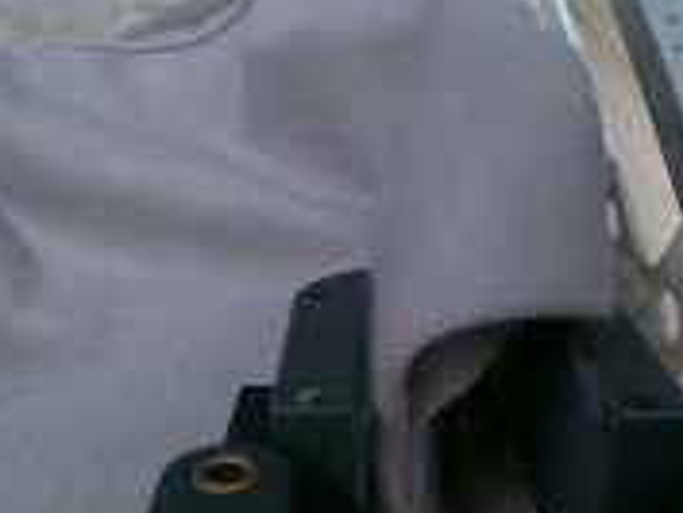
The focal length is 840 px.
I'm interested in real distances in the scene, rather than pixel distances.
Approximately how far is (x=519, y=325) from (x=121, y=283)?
0.12 meters

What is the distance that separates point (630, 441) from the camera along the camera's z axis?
0.234 ft

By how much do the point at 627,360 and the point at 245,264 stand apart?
123 millimetres

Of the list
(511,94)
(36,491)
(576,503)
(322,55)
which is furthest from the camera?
(322,55)

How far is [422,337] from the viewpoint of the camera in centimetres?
8.5

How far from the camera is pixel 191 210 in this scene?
0.19m

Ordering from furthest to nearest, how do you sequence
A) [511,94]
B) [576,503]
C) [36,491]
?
[36,491] → [511,94] → [576,503]

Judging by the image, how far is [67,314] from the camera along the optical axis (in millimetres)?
193

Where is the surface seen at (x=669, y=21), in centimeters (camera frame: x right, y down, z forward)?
(5.4, -3.8, 13.6)

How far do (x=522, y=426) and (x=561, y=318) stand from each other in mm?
17

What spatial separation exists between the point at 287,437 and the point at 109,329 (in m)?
0.12

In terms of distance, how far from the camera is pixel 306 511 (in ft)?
0.25

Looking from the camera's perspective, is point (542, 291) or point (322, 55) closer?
point (542, 291)

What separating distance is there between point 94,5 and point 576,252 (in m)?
0.18

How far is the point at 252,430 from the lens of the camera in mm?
85

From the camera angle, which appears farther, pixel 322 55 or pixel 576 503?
pixel 322 55

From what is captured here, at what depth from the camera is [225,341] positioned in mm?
183

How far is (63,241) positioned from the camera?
199mm

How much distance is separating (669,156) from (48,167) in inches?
5.38

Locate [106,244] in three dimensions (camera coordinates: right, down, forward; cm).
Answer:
(-5.5, -0.3, 19.8)

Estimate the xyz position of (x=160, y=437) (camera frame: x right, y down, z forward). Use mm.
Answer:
(-36, 37, 169)

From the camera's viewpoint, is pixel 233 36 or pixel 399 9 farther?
pixel 233 36

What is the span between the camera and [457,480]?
0.366 feet
